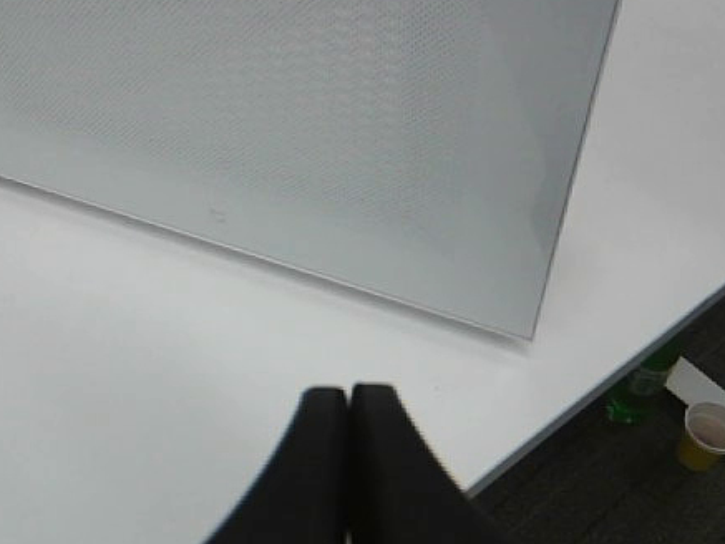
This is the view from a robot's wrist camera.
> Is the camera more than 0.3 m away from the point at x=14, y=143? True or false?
True.
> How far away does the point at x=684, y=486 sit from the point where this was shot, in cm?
117 cm or so.
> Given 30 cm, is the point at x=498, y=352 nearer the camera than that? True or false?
False.
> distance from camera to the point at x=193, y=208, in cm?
Close to 43 cm.
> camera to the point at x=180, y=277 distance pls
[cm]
About 46 cm.
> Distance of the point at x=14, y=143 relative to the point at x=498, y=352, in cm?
About 29 cm, straight-line.
